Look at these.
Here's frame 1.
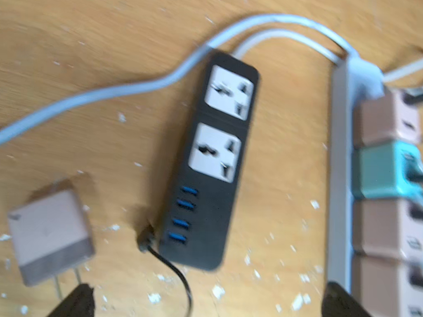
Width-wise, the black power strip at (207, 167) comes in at 1.9 in.
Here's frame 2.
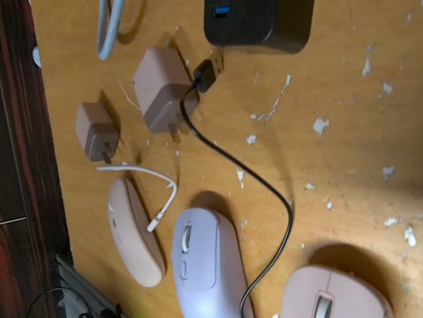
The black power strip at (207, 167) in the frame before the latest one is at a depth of 8.1 in.
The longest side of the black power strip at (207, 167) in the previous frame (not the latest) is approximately 6.1 in.
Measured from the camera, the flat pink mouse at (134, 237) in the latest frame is 11.4 in away.
